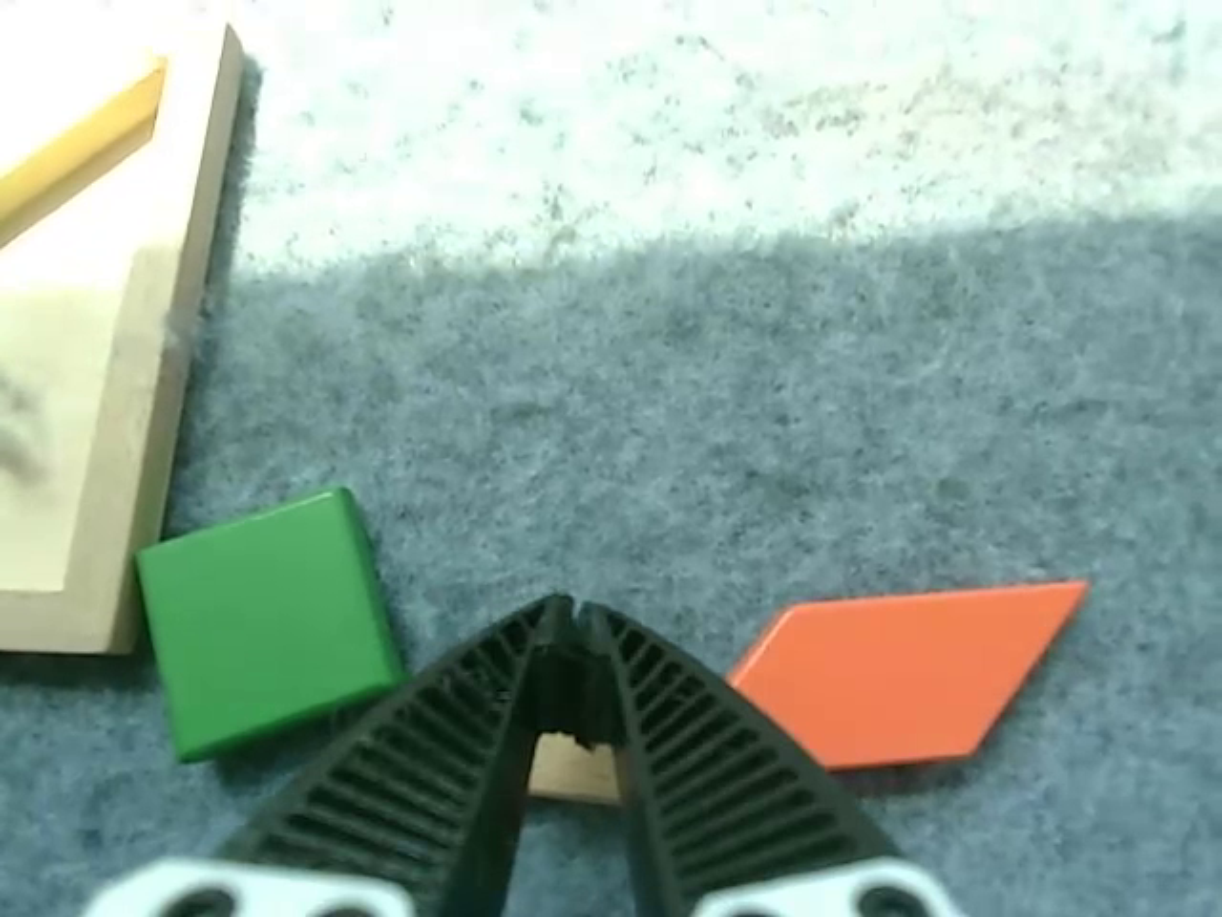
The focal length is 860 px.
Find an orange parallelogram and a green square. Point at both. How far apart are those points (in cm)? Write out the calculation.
Orange parallelogram: pixel (907, 669), depth ≈ 13.4 cm
Green square: pixel (270, 619), depth ≈ 13.6 cm
Difference across the image ≈ 10.0 cm
Depth difference = 13.6 - 13.4 = 0.2 cm
Distance = √(difference across the image² + depth difference²) = √(10.0² + 0.2²) = 10.0 cm
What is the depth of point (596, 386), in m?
0.155
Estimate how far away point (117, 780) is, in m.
0.139
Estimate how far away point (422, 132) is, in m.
0.169
